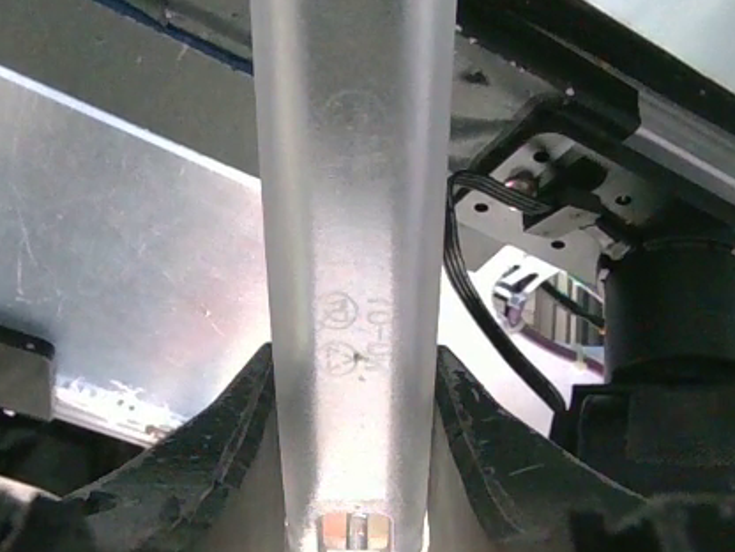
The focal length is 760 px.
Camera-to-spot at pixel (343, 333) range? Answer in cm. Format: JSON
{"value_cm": 10.7}
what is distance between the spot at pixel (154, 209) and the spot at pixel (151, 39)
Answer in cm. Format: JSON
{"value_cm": 11.5}
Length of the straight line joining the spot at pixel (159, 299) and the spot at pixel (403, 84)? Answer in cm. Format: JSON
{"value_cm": 39.3}
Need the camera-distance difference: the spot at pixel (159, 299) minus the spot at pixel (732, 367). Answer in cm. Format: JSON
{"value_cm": 18.0}
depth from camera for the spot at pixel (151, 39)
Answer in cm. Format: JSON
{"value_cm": 28.0}
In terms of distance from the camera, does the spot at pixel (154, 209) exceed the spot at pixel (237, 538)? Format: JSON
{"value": true}
